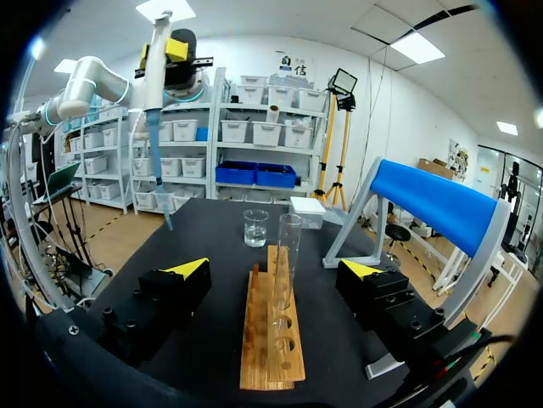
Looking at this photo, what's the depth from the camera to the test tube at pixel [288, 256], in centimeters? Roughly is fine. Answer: 16 centimeters
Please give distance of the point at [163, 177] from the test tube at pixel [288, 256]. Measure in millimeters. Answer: 2175 millimeters
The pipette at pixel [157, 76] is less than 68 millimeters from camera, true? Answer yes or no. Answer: No
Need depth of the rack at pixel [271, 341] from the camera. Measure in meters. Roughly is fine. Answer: 0.14 meters
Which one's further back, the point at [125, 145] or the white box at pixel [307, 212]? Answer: The point at [125, 145]
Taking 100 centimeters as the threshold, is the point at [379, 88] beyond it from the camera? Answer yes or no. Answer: Yes
